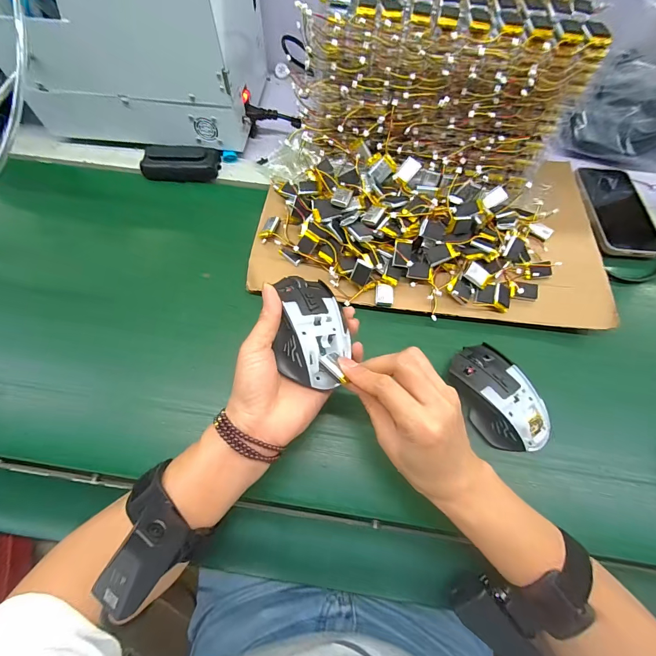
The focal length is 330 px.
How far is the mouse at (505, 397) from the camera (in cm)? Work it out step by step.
Edges: (463, 347), (534, 452)
Actual span ≈ 13.1 cm
Apparent span = √((534 - 463)² + (452 - 347)²) = 127 px
Depth = focal length × actual span / apparent span = 330 × 13.1 / 127 = 34.0 cm
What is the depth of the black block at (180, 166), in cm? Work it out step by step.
Edges: (139, 163), (220, 165)
Actual span ≈ 11.8 cm
Apparent span = √((220 - 139)² + (165 - 163)²) = 81 px
Depth = focal length × actual span / apparent span = 330 × 11.8 / 81 = 48.1 cm
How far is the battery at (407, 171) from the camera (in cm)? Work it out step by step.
Edges: (415, 159), (398, 182)
Actual span ≈ 3.5 cm
Apparent span = √((415 - 398)² + (182 - 159)²) = 29 px
Depth = focal length × actual span / apparent span = 330 × 3.5 / 29 = 39.8 cm
